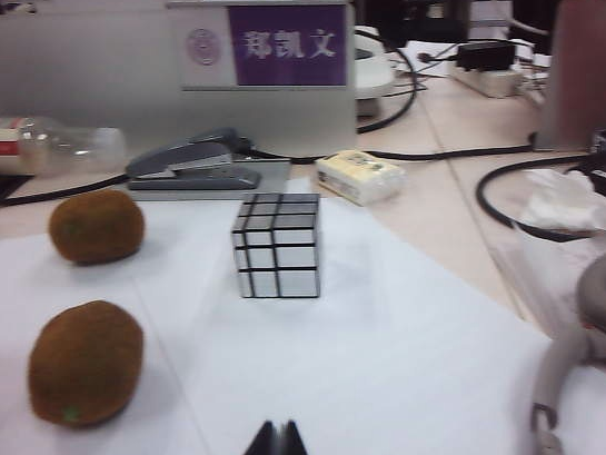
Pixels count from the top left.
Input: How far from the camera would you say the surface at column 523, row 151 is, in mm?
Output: 583
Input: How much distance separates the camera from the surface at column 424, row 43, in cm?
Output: 110
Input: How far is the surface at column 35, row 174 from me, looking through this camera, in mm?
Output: 580
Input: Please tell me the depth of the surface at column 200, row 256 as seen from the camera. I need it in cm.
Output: 42
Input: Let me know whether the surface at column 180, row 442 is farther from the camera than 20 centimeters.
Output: yes
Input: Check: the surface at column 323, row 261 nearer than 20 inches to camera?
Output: yes
